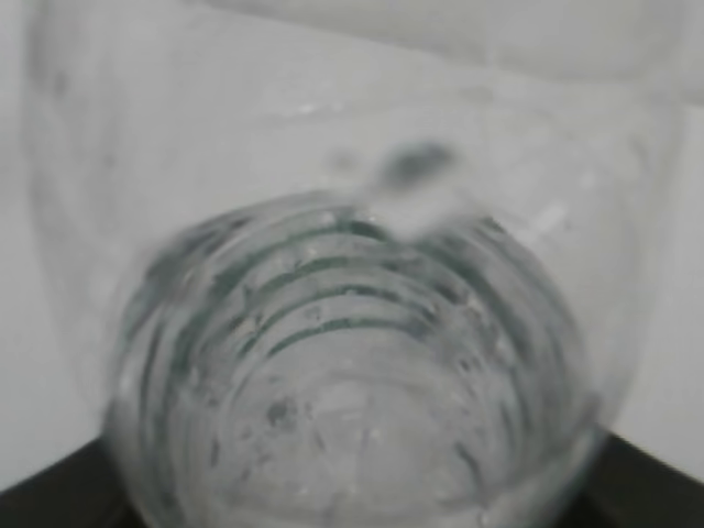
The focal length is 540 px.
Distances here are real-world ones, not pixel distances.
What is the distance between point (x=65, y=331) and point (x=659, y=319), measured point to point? ~0.239 m
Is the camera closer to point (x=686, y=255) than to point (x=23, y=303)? no
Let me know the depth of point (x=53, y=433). ~0.176 m
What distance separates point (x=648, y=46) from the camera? ~0.364 m
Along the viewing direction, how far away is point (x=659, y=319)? ~0.227 m
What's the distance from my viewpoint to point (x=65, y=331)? ~0.208 m
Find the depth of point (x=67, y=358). ~0.198 m
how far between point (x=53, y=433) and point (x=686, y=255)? ~0.274 m
